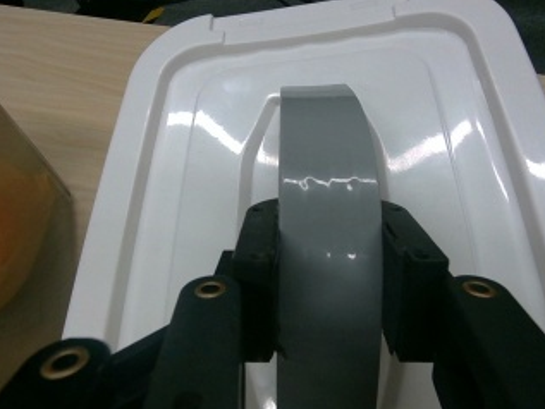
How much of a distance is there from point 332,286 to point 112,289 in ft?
0.247

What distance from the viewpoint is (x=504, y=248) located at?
10.0 cm

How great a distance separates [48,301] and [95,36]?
321 millimetres

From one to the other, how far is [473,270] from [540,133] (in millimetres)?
49

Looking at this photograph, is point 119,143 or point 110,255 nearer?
point 110,255

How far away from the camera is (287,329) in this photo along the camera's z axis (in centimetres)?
8.0

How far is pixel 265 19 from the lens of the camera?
18.1 centimetres

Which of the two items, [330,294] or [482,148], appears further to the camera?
[482,148]

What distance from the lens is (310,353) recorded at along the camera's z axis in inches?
3.13

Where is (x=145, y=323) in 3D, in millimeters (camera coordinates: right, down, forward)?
(-39, 37, 116)

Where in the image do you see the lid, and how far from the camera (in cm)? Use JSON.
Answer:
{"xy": [487, 170], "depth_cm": 11.7}

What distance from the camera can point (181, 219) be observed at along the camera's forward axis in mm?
136

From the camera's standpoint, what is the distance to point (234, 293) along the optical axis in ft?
0.224

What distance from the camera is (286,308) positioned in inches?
3.18

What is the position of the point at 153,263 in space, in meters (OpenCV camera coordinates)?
(-0.040, 0.020, 0.128)

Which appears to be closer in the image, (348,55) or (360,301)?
(360,301)

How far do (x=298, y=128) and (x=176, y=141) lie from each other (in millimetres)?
76

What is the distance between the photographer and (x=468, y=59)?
0.146 m
